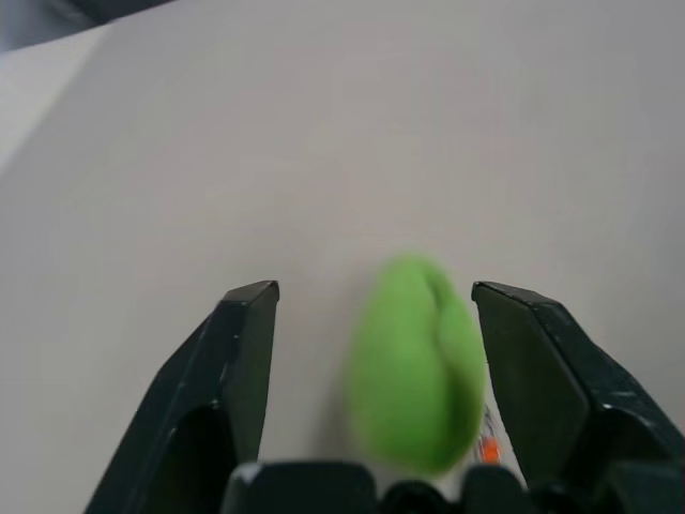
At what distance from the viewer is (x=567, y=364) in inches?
2.56

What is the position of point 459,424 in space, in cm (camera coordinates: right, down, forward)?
(2.6, 3.6, 9.3)

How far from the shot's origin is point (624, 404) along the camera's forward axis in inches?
2.39

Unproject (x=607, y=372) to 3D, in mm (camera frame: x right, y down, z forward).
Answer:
(40, 17, 64)

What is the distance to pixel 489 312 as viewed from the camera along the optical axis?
96 millimetres

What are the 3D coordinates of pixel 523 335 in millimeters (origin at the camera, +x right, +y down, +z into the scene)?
(33, 14, 77)

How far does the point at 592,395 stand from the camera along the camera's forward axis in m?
0.06

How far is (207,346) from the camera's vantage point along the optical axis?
6.9 centimetres

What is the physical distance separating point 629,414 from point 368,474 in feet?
0.12

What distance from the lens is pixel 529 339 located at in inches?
2.93

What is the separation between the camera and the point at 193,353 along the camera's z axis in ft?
0.22

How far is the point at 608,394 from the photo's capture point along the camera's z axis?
0.06m

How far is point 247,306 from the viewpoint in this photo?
0.08 meters
